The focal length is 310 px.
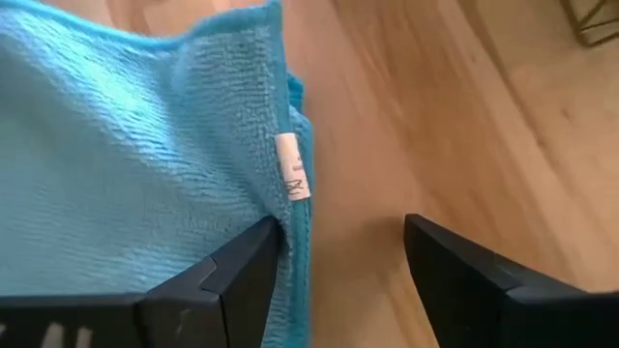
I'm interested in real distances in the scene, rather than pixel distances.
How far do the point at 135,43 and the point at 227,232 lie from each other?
83 millimetres

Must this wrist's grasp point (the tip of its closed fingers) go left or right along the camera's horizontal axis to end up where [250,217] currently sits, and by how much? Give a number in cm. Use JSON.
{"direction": "left", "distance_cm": 3.3}

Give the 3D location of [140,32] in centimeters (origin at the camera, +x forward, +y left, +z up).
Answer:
(13.7, 7.6, 6.3)

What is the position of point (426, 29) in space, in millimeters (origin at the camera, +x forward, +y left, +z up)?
(122, -44, 57)

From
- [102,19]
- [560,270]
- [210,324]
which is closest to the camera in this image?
[210,324]

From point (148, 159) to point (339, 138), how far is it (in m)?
0.070

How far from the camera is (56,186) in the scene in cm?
12.0

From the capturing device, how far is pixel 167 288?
0.060 m

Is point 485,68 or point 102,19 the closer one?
point 485,68

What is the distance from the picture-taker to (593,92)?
11.1cm

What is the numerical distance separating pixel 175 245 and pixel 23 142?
73 mm

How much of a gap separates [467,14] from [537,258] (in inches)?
3.66

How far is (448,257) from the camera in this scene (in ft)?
0.254

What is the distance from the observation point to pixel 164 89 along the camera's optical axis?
0.121m

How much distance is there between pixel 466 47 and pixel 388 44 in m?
0.029

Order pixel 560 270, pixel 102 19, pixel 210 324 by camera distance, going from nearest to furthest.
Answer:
pixel 210 324 < pixel 560 270 < pixel 102 19

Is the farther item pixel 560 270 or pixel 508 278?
pixel 560 270

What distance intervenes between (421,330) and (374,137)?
0.227ft

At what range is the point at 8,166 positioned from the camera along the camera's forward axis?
121 millimetres

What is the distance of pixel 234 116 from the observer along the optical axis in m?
0.109

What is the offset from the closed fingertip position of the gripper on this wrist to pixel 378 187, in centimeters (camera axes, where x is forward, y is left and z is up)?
(0.6, -1.3, 1.4)

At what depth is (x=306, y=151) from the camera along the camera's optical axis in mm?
114

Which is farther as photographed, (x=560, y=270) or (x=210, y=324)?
(x=560, y=270)

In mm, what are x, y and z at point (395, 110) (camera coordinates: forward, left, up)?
(119, -30, 24)

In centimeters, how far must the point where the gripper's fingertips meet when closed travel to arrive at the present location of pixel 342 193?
1.4

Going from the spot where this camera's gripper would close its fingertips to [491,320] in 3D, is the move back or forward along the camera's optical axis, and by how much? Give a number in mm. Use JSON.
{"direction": "back", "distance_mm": 47}

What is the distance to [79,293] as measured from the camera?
11.7 centimetres
